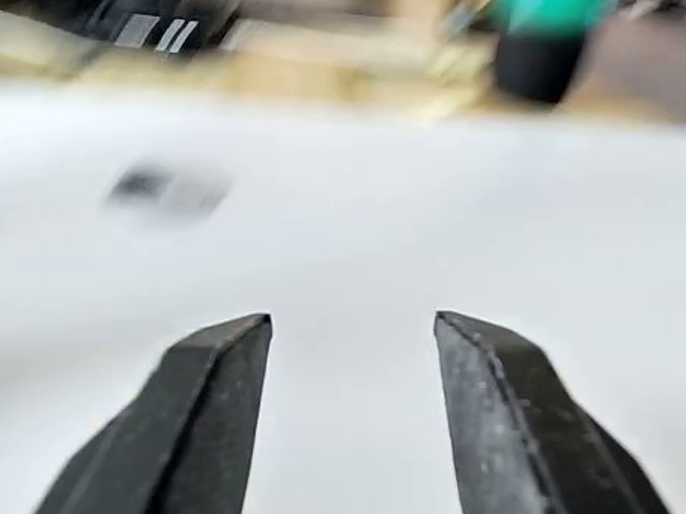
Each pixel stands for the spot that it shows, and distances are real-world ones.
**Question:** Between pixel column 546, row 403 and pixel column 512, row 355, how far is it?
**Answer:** Roughly 1.0 cm.

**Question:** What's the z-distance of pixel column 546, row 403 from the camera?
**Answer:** Roughly 6.1 cm.

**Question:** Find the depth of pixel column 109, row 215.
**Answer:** Roughly 25.1 cm.

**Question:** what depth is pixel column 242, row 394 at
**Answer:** Roughly 7.8 cm.

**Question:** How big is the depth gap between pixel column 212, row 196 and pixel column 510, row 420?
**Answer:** Roughly 21.8 cm.

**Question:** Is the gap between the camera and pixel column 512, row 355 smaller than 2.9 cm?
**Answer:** No.

